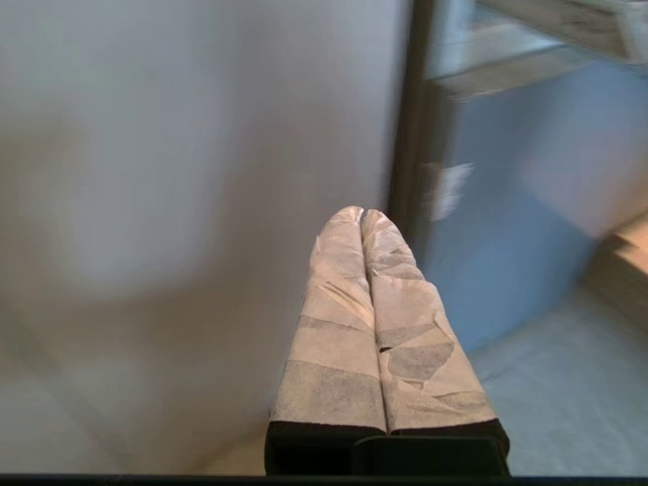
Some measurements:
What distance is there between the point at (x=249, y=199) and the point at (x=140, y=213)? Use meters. It's about 0.133 m.
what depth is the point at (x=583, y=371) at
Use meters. Estimated at 1.145 m.
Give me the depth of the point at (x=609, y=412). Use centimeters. Somewhere near 106.9 cm.
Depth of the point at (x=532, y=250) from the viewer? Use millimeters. About 914 mm.
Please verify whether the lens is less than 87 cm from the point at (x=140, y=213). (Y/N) Y.
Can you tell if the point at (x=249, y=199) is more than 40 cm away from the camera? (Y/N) Y.
